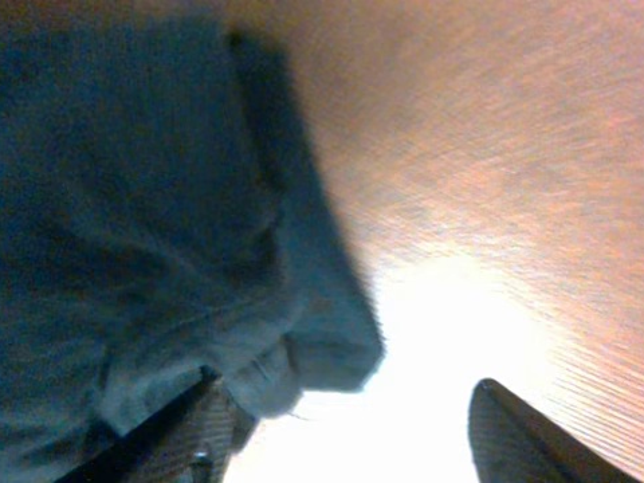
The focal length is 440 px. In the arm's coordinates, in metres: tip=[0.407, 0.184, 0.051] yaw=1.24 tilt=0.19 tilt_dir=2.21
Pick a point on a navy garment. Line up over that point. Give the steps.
Navy garment: at (134, 262)
Where the gripper would land: (329, 295)
Error right in the image ≈ -0.063 m
Error up in the image ≈ 0.014 m
Image right, in the arm's axes = (cos(yaw), sin(yaw)) = (cos(1.24), sin(1.24)) = (0.325, 0.946)
Image up, in the arm's axes = (-sin(yaw), cos(yaw)) = (-0.946, 0.325)
Move = error right × image right + error up × image up = -0.063 × (0.325, 0.946) + 0.014 × (-0.946, 0.325) = (-0.034, -0.055) m
Target = tip + move = (0.407, 0.184) + (-0.034, -0.055) = (0.373, 0.129) m
Length of the move = √((-0.034)² + (-0.055)²) = 0.065 m
Already lined up (within 0.02 m)? 0.065 ≥ 0.02, so no
